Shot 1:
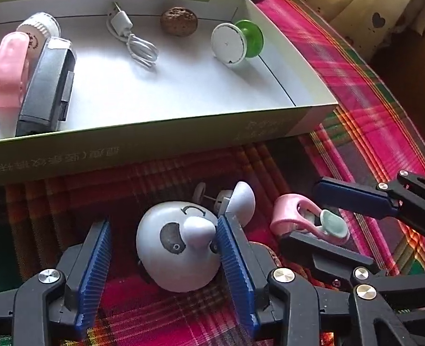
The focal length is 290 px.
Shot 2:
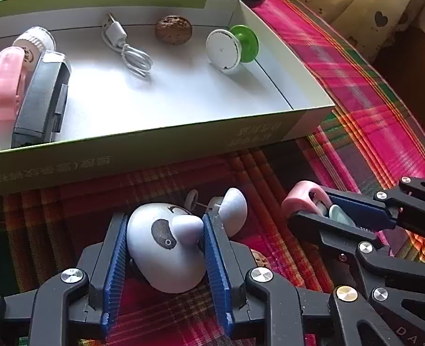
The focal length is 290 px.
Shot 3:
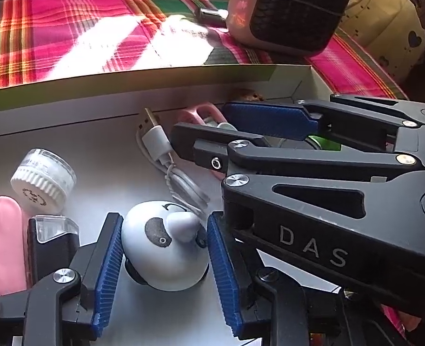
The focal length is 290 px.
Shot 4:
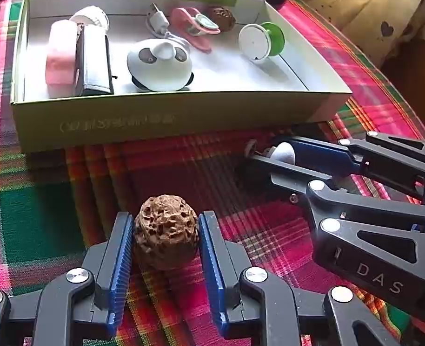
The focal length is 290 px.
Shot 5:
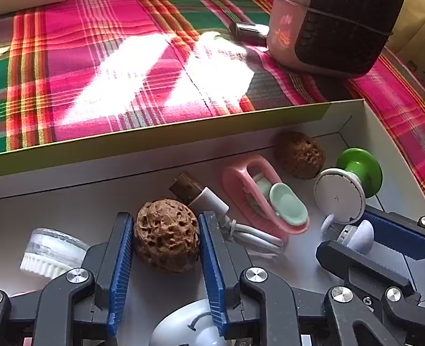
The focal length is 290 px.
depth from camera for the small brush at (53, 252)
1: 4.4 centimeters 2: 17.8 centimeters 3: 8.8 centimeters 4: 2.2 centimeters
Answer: 3
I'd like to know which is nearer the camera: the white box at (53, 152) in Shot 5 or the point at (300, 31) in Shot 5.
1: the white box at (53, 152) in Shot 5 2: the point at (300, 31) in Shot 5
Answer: 1
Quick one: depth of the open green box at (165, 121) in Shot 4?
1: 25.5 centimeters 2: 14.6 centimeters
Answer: 2
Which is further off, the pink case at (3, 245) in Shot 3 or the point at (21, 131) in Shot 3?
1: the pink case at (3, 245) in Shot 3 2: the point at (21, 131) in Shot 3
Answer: 2
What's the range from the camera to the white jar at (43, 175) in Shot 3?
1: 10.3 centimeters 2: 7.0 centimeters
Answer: 1
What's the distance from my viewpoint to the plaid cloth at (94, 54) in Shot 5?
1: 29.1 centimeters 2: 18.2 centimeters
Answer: 2
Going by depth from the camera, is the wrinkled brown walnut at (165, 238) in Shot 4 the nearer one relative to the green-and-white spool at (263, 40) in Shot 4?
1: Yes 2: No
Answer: 1
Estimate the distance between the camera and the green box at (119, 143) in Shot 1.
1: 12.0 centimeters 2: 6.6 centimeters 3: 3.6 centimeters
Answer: 1
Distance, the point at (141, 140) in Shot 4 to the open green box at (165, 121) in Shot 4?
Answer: 1.9 centimeters
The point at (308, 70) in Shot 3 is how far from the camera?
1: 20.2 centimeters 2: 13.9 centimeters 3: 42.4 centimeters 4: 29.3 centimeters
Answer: 1
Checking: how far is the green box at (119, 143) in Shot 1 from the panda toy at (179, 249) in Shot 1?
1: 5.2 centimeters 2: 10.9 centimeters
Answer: 1
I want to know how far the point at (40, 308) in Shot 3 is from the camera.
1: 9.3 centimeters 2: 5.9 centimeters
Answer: 2
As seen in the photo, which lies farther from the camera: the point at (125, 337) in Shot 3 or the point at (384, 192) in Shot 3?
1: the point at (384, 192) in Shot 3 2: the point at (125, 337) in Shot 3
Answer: 2
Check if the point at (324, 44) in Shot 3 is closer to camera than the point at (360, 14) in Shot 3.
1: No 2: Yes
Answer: 2
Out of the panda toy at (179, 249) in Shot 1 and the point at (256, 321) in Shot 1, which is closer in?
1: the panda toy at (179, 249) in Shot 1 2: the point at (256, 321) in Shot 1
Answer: 2
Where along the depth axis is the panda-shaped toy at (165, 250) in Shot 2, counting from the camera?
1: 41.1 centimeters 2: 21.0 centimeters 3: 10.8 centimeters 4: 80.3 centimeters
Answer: 3
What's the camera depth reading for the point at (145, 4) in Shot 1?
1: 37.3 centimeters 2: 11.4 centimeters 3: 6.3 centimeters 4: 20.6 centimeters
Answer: 4
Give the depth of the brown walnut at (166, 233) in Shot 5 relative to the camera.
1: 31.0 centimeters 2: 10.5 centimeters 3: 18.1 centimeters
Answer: 2
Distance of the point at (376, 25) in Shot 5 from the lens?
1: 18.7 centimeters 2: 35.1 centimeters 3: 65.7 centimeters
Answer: 1
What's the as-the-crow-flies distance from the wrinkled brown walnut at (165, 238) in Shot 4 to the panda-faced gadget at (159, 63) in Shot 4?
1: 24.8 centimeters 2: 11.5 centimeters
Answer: 2
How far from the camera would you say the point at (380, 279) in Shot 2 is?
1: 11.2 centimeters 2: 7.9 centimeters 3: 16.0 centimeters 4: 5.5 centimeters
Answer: 1
